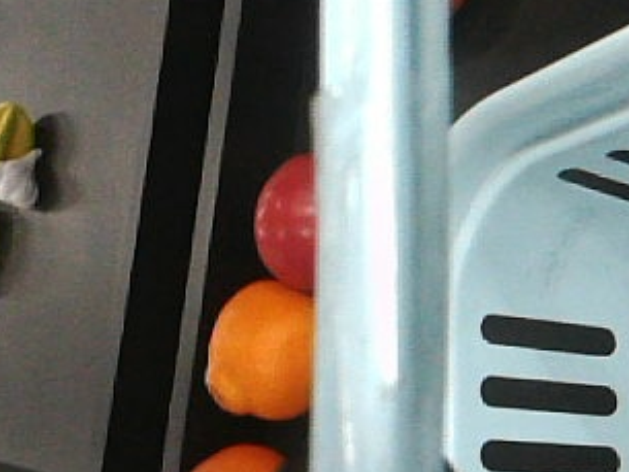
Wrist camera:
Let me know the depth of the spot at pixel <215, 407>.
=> 74.0 cm
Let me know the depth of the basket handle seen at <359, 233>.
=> 8.7 cm
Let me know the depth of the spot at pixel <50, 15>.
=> 117.4 cm
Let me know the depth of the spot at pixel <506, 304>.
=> 26.4 cm
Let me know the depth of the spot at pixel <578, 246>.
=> 26.8 cm
